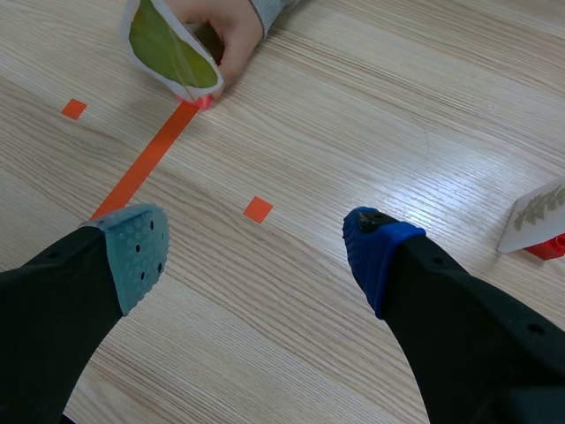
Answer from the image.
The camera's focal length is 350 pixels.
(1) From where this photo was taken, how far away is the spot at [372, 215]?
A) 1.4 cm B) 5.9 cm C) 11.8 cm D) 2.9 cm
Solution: C)
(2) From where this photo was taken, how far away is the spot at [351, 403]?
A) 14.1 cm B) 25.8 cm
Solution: B)
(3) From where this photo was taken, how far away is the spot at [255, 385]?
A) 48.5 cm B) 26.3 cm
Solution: B)
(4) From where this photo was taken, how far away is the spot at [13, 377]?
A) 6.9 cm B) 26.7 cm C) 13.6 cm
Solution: A)
